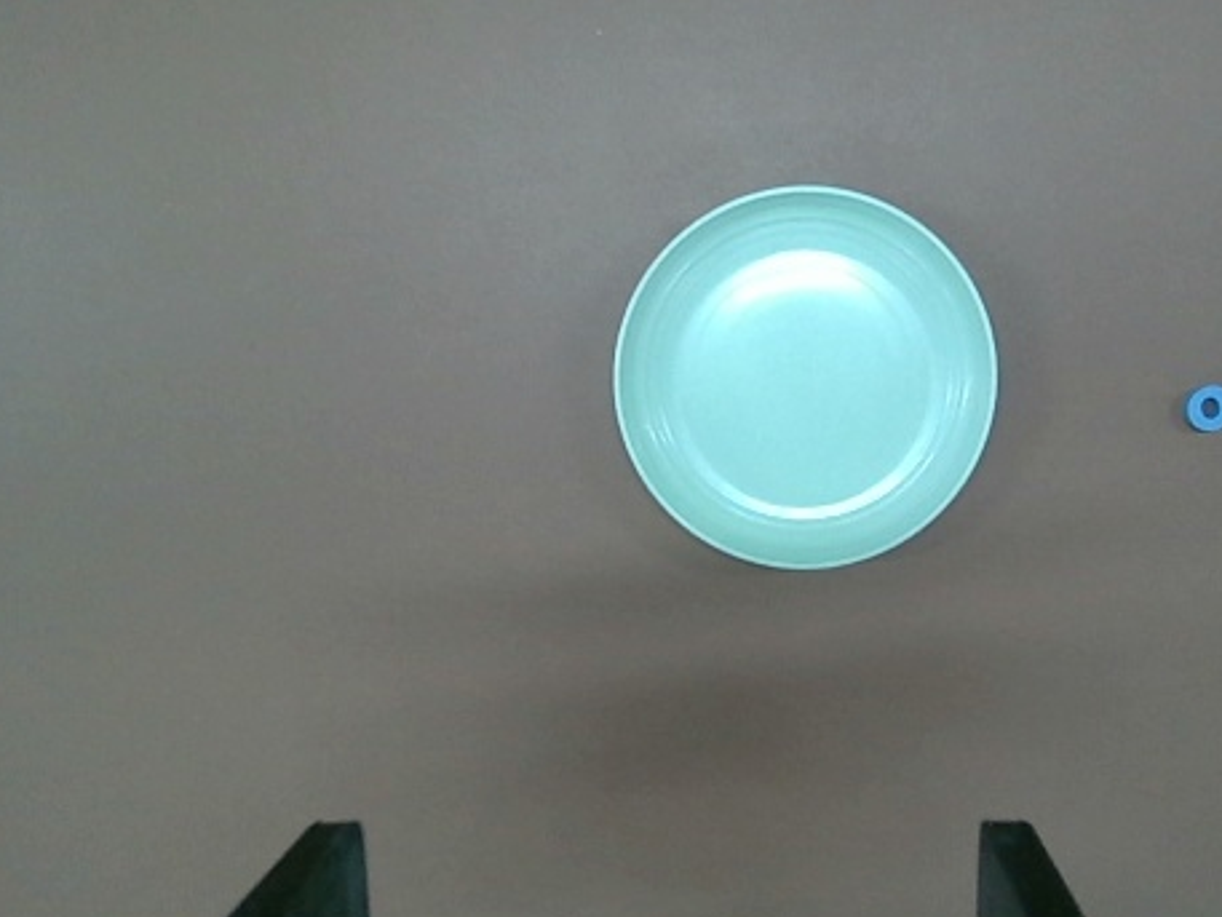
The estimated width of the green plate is 19.5cm.
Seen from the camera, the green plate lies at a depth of 55.6cm.
